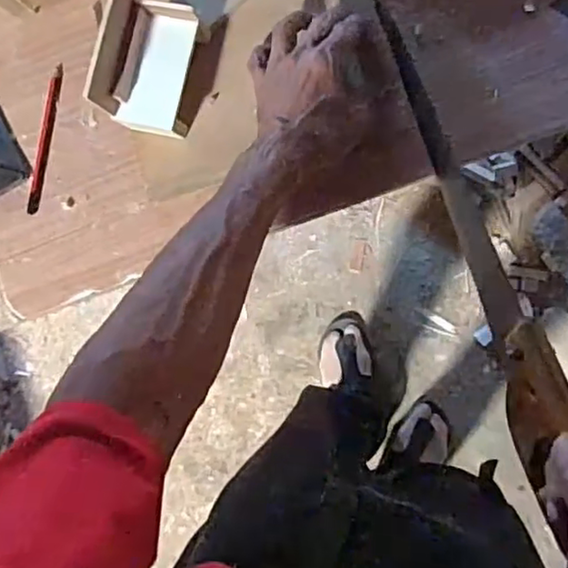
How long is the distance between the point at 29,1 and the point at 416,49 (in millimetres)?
358

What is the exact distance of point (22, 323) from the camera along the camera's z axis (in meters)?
0.59

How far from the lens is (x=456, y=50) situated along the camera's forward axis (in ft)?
1.72

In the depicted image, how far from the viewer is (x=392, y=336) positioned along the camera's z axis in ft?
4.19

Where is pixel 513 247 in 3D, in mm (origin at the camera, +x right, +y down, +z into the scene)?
(456, -76, 1242)

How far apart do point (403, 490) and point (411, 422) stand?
4.76 inches

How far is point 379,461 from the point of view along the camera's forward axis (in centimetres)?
121.9

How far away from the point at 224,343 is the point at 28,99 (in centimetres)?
34.4

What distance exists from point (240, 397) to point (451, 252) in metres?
0.53

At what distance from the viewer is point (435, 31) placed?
52.6 centimetres

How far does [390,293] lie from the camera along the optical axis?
1.28 m

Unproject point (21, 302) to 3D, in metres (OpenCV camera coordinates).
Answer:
(-0.239, 0.014, 0.584)

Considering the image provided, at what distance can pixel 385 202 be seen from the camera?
127.3 cm

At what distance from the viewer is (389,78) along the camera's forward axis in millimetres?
515

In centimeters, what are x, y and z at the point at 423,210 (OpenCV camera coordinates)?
(28.7, -15.4, 127.2)

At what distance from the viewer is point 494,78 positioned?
1.700 ft
